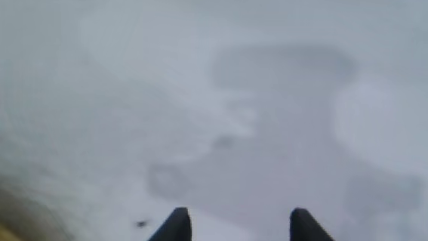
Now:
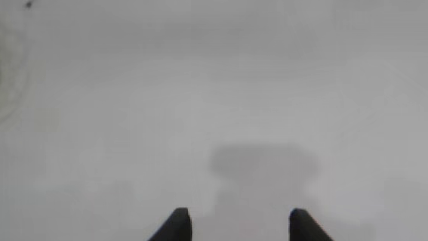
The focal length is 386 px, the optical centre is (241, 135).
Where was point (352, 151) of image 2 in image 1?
out of view
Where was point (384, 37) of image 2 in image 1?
out of view
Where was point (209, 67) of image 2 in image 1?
out of view
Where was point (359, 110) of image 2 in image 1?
out of view
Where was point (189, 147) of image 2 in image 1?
out of view
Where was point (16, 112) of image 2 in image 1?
out of view
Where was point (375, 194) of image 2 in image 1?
out of view
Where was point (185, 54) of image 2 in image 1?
out of view
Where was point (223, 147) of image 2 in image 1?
out of view
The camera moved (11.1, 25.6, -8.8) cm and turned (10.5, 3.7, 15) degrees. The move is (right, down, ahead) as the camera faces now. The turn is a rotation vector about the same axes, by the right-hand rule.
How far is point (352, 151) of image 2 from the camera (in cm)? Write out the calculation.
In image 1: out of view, so can't triangulate
Depth by eye ≈ 31.3 cm
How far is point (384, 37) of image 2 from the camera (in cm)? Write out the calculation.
In image 1: out of view, so can't triangulate
Depth by eye ≈ 32.0 cm
